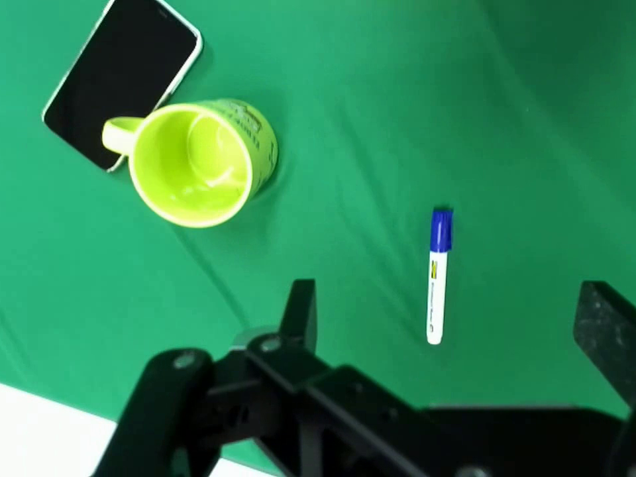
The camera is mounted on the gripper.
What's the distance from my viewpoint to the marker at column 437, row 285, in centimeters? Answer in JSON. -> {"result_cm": 44.1}
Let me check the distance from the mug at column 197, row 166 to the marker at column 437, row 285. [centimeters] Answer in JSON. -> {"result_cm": 24.0}
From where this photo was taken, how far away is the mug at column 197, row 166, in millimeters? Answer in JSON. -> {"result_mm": 435}
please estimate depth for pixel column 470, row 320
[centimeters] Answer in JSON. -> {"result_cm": 46.4}
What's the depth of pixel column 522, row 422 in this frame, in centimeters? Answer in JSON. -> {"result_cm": 8.9}
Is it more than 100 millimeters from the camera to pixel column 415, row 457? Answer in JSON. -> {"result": false}
